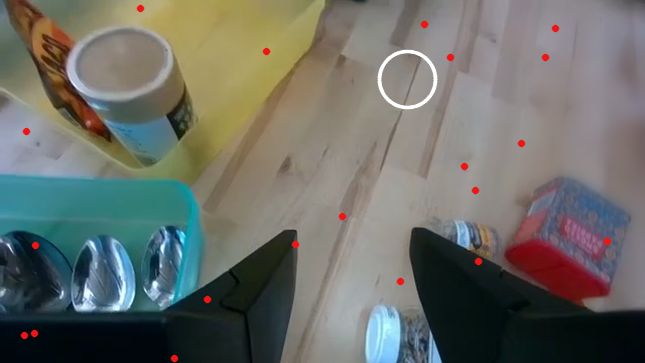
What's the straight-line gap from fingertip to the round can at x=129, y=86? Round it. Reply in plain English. I estimate 16 centimetres.
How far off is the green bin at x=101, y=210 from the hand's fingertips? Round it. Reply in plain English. I'd put it at 23 centimetres.
